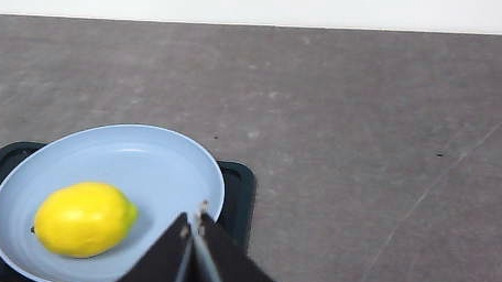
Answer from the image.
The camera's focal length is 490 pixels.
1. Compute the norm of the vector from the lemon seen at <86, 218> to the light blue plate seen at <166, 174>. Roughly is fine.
Approx. 5 inches.
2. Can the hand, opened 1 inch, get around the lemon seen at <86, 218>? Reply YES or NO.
NO.
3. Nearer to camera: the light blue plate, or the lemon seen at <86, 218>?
The lemon.
